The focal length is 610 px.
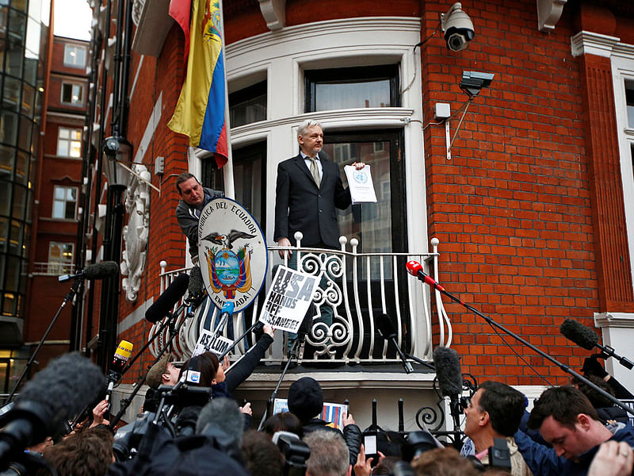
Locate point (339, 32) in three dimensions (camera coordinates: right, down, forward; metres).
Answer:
(0.25, -2.26, 6.71)

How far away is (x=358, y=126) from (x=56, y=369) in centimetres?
546

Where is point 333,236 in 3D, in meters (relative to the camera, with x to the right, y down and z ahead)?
(0.16, -0.02, 6.05)

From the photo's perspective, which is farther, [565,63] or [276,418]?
[565,63]

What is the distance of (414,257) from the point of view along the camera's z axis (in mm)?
6141

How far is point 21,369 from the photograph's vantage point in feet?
102

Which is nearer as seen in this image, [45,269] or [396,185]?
[396,185]

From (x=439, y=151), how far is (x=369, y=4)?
1.91m

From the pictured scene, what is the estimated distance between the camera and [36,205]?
1332 inches

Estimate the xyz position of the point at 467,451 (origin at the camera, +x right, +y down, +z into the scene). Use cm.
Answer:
(88, 125, 357)

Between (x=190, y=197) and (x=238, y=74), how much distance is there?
2.08 metres

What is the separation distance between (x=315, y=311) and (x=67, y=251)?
1263 inches

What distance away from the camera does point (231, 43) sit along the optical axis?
288 inches

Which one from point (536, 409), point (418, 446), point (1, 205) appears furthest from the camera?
point (1, 205)

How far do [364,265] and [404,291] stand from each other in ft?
1.62

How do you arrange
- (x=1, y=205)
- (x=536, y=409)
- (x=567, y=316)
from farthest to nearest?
(x=1, y=205) > (x=567, y=316) > (x=536, y=409)

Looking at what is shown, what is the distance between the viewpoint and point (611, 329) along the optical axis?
241 inches

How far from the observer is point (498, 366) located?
5.78 metres

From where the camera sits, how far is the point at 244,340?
230 inches

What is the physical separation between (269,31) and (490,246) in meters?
3.47

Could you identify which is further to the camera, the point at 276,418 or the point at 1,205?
the point at 1,205

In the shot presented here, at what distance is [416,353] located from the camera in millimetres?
5820

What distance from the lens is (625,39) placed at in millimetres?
7012
